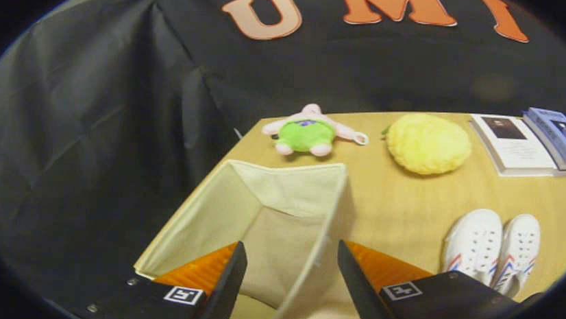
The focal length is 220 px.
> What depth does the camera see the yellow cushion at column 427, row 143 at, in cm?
32.7cm.
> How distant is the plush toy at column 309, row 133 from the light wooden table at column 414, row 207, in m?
0.275m.
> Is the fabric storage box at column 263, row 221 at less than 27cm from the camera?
No.
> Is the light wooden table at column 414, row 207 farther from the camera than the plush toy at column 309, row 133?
No.
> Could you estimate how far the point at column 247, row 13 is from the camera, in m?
0.590m.
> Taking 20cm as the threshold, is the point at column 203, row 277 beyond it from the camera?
No.
